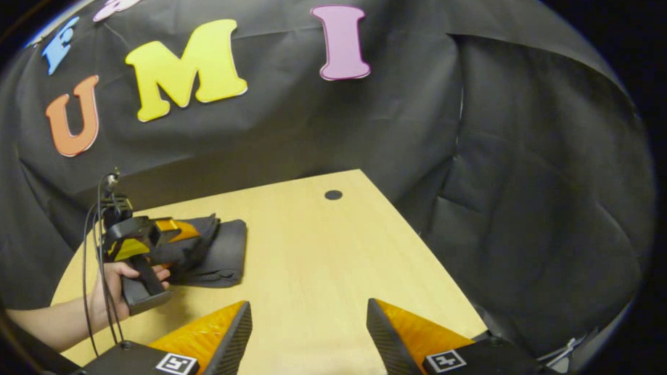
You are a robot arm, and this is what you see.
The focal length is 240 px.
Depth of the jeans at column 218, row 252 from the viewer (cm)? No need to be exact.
47 centimetres or so.
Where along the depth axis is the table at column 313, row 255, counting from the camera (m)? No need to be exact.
I'd say 0.49 metres.
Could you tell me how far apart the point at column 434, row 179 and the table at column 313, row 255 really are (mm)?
Around 670 millimetres, point to point.
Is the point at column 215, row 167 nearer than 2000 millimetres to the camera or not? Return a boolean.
true
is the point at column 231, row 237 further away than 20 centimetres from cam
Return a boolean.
true
